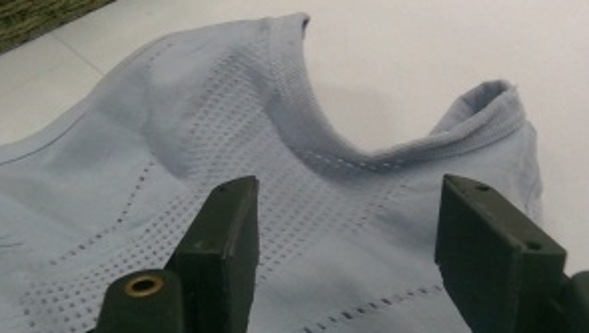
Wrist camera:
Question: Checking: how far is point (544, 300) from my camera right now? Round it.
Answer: The camera is separated from point (544, 300) by 0.07 m.

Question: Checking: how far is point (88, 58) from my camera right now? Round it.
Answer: The camera is separated from point (88, 58) by 0.30 m.

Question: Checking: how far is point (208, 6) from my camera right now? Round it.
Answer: The camera is separated from point (208, 6) by 0.33 m.

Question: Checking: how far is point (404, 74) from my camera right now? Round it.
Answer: The camera is separated from point (404, 74) by 0.26 m.

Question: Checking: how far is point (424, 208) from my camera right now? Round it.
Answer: The camera is separated from point (424, 208) by 0.16 m.

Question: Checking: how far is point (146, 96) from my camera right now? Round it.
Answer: The camera is separated from point (146, 96) by 0.20 m.

